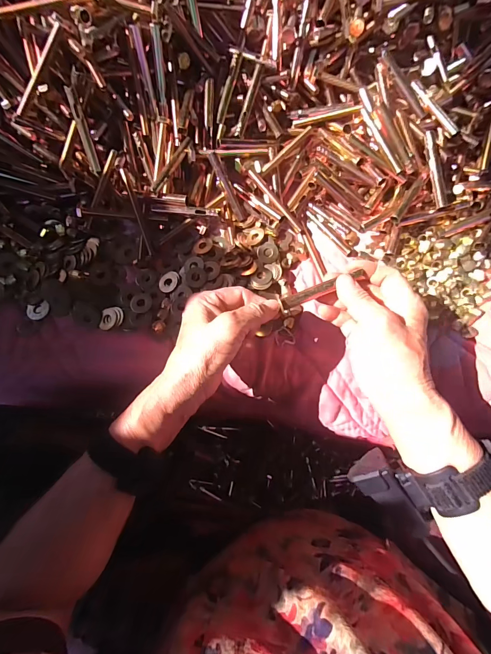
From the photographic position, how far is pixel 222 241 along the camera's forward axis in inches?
16.00

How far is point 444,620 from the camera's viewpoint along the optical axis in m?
0.244

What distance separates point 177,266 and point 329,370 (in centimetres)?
21.4

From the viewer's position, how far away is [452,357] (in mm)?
365

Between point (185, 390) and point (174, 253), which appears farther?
point (174, 253)

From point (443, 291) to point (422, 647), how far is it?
320 mm

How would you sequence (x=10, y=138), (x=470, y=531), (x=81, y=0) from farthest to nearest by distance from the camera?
(x=10, y=138), (x=81, y=0), (x=470, y=531)

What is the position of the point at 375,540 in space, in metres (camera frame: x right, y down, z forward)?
(0.143, 0.235, 0.356)

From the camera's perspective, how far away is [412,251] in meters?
0.387

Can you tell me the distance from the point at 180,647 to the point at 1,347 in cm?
32.0

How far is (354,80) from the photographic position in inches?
16.61

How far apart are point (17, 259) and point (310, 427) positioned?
1.330 feet

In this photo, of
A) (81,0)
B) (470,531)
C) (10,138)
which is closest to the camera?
(470,531)

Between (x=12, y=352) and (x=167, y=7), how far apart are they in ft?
1.326

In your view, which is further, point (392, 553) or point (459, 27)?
point (459, 27)

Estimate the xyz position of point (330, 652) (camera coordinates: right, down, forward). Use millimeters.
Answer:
(57, 218, 217)

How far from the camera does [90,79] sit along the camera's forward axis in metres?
0.364

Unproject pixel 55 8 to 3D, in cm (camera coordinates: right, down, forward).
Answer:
(-18.4, -31.0, 31.4)

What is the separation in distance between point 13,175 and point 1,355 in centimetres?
21.4

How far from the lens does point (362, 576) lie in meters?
0.277

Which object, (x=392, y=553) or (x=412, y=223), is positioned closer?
(x=392, y=553)

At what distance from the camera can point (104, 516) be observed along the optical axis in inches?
9.43

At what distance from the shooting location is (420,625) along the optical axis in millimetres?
226
